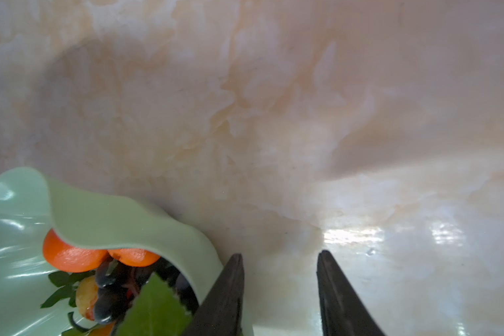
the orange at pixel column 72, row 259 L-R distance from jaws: 0.141 m to the left
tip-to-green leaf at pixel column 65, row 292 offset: 0.172 m to the left, 0.098 m down and 0.048 m forward
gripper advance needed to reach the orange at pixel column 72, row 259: 0.041 m
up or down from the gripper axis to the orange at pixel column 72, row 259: down
